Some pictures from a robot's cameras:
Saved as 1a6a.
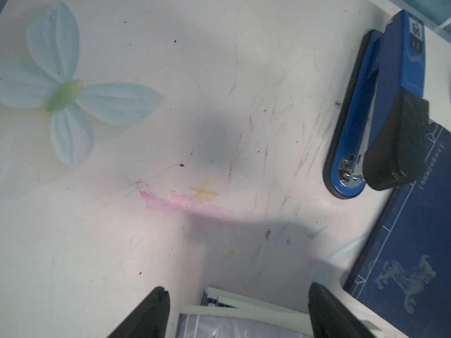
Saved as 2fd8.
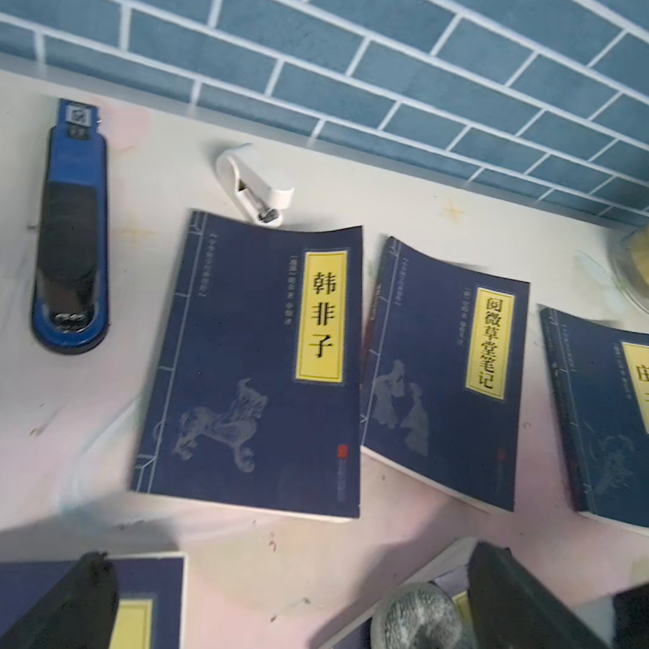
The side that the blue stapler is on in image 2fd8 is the left.
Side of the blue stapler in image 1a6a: right.
